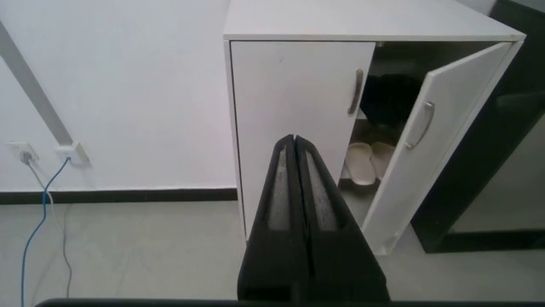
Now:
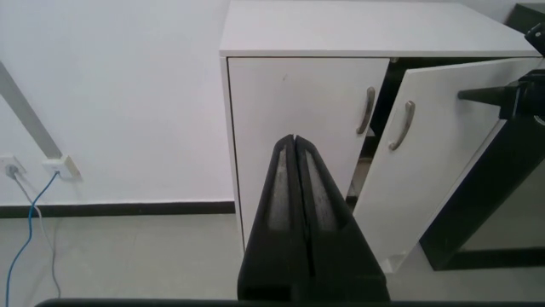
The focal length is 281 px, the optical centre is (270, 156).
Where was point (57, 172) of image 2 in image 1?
[68, 158]
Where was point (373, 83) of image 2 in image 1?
[361, 65]
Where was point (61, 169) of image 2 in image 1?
[72, 155]
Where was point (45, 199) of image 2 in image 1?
[56, 186]
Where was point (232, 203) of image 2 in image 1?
[235, 190]
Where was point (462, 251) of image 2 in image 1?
[452, 232]
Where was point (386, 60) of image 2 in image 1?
[372, 44]
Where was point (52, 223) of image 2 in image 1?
[62, 208]
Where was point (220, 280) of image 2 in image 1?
[222, 262]
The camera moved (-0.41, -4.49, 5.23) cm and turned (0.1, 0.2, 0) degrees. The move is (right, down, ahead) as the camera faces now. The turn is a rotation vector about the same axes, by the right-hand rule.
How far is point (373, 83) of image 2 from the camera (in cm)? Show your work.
In image 1: (361, 65)
Lens distortion: small
With the camera's turn undone = (361, 65) rotated by (-0.1, -0.2, 0) degrees = (360, 66)
Disparity in y = 66 − 83 = -17 px
Pixels from centre = 66 − 156 = -90 px
Depth = (focal length × move down − pixels from centre × move ahead) / disparity = (281 × (-4.49) − (-90) × 5.23) / (-17) = (-1261.69 − (-470.7)) / (-17) = -790.99 / (-17) = 46.5 cm
